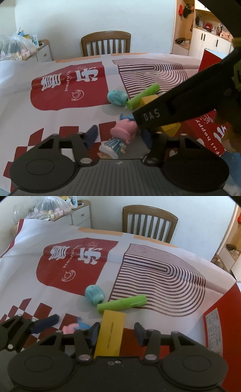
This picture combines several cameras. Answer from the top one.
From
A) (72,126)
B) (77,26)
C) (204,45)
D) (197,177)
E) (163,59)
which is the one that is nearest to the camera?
(197,177)

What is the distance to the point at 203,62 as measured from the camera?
8.43 inches

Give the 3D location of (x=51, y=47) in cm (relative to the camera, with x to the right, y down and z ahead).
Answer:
(-64.9, -50.7, 84.8)

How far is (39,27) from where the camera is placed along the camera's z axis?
26.73 inches

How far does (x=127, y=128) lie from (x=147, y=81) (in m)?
0.168

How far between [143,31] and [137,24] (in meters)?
0.099

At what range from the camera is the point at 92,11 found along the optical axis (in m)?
0.743

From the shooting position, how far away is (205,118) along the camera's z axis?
175 millimetres

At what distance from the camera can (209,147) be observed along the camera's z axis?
0.122 m

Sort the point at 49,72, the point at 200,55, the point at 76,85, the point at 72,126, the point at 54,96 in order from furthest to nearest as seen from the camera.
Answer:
the point at 200,55 → the point at 49,72 → the point at 76,85 → the point at 54,96 → the point at 72,126

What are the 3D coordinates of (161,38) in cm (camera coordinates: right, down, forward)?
(47.0, -68.2, 103.6)

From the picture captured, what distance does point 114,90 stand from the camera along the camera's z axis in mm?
212

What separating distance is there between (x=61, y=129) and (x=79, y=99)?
7.6 centimetres

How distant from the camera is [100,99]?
222mm

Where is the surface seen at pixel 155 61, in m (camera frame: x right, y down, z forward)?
(0.125, -0.137, 0.364)

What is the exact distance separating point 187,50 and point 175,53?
1.554ft

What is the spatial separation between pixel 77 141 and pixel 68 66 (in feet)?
1.087

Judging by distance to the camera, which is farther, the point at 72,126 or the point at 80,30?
the point at 80,30

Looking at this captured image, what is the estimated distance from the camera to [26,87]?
0.251 meters

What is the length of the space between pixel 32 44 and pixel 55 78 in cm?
56.6

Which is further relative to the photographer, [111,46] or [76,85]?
[111,46]

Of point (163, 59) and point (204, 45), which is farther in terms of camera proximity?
point (204, 45)

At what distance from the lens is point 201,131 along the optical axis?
14.8 cm
